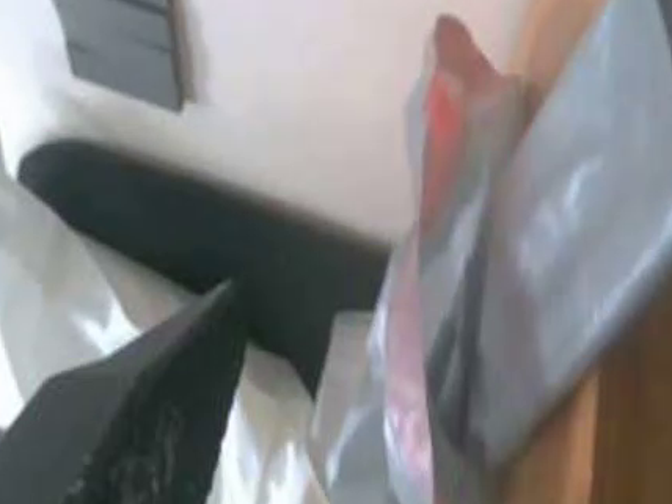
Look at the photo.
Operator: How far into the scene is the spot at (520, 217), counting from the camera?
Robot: 19.8 cm
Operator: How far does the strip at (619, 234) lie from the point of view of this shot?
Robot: 15.1 cm
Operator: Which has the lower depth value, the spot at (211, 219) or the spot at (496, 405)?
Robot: the spot at (496, 405)
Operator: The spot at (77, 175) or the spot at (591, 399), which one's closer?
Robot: the spot at (591, 399)
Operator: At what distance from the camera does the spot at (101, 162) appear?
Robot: 73.0 cm
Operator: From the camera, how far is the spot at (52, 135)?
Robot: 74.9 cm
